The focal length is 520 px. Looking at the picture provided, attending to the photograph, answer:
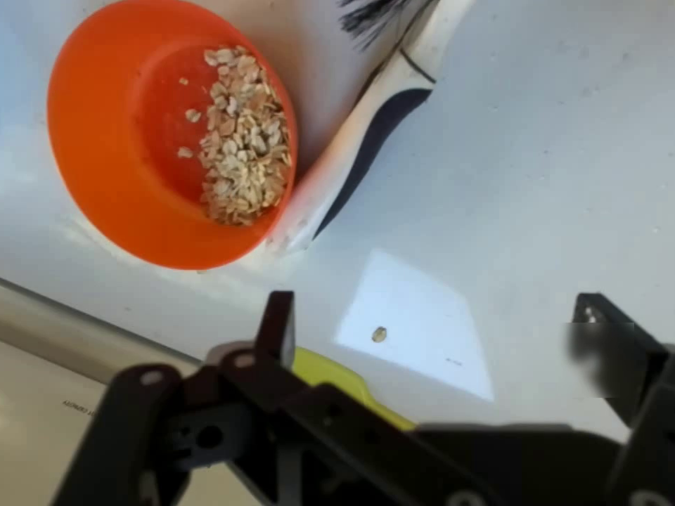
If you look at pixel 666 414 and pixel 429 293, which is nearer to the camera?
pixel 666 414

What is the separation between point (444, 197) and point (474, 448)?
185 millimetres

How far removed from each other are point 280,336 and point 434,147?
6.26 inches

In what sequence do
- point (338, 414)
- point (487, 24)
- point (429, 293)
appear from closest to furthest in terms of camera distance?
point (338, 414)
point (487, 24)
point (429, 293)

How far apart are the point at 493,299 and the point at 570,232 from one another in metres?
0.051

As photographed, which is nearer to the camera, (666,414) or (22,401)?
(666,414)

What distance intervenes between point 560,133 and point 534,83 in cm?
2.6

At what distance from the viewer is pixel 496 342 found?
28.5 cm

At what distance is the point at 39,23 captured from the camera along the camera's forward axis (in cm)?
27.9

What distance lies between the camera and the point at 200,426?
0.112m

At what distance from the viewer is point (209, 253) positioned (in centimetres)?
25.3

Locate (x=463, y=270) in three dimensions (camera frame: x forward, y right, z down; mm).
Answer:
(274, 67, 9)

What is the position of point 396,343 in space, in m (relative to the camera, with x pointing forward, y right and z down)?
(0.298, 0.034, 0.052)

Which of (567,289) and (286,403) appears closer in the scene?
(286,403)

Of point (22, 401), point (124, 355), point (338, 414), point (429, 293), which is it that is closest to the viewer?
point (338, 414)

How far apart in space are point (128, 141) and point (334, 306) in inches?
5.68

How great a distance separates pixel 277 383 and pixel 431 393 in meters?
0.219

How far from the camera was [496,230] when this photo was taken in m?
0.263

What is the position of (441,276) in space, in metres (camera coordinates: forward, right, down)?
(0.277, 0.056, 0.013)

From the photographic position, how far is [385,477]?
0.073 meters

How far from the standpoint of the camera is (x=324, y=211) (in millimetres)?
248

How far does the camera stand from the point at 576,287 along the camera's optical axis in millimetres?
266

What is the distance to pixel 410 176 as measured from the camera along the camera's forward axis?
262 mm
